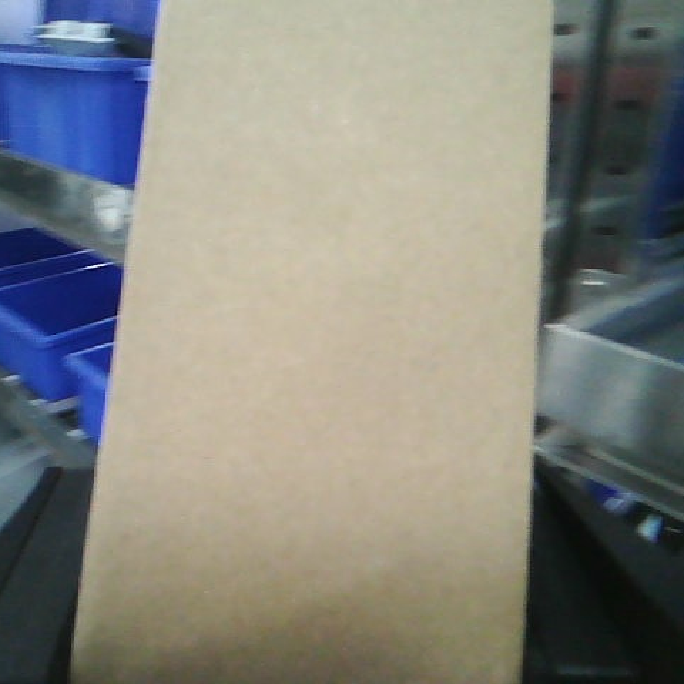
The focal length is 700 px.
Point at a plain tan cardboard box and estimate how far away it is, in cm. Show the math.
Pixel: (309, 519)
Opposite edges: (120, 333), (533, 352)
Size in the image = √((533 - 120)² + (352 - 333)²) = 413 px
Physical size ≈ 5.0 cm
Distance from the camera = focal length · physical size / size in the image = 700 · 5.0 / 413 = 8.5 cm
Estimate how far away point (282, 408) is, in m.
0.08
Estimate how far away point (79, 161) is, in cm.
90.3
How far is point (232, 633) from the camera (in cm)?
8.1
